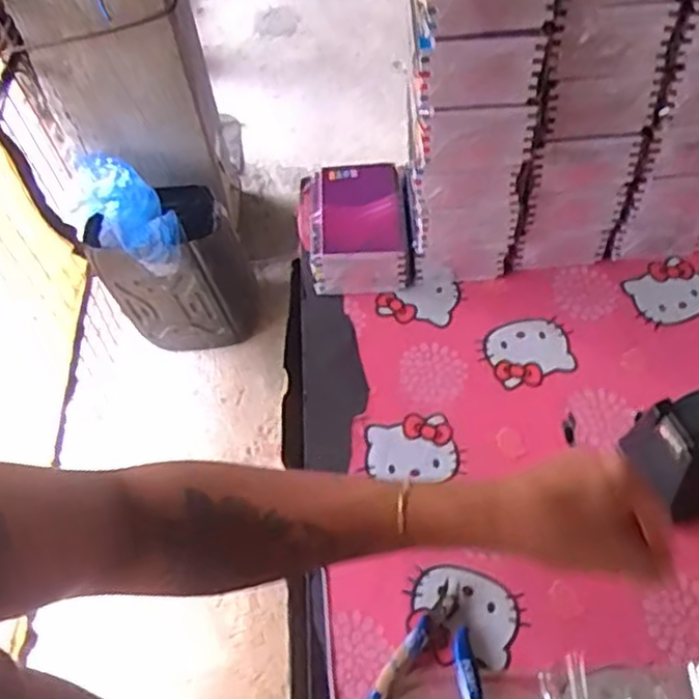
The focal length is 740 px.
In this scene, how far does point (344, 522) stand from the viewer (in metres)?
0.43

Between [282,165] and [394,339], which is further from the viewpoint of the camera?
[282,165]

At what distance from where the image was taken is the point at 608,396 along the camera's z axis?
2.207 feet

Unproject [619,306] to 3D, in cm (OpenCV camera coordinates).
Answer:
(27.0, -4.3, 73.7)

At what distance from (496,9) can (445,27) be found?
36mm

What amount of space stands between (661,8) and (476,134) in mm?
157

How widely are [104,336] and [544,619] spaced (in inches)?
60.87

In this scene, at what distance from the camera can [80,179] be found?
160.7cm

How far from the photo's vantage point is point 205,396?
1.83 metres

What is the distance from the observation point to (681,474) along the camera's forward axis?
0.54 m

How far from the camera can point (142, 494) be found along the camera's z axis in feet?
1.38

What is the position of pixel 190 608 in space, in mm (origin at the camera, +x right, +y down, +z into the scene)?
(-319, 519, 1481)

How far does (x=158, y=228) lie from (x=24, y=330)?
1.126 feet

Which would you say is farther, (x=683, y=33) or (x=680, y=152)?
(x=680, y=152)

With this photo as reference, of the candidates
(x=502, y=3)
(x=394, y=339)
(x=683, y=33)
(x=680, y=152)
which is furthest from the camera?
(x=394, y=339)

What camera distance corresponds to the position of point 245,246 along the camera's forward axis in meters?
2.11

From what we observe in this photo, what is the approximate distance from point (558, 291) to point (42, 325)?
1.13m

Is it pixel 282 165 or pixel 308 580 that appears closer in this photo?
pixel 308 580

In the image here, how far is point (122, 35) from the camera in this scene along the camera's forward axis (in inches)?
57.95

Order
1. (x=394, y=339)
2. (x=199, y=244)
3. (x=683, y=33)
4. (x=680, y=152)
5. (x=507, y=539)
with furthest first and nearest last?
(x=199, y=244) > (x=394, y=339) > (x=680, y=152) > (x=683, y=33) > (x=507, y=539)

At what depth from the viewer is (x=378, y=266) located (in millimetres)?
741

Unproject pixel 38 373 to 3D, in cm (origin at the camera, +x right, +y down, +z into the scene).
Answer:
(-62.1, 4.9, 147.6)

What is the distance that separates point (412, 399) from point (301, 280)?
18.2 centimetres
